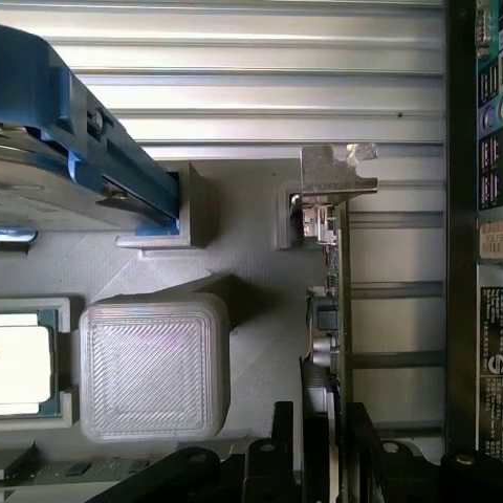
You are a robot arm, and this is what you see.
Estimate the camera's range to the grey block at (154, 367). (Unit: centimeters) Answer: 8.0cm
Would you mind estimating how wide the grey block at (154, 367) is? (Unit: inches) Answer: 1.1in
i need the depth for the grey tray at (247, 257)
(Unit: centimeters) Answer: 22.2cm
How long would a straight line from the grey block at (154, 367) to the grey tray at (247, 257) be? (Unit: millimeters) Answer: 144mm
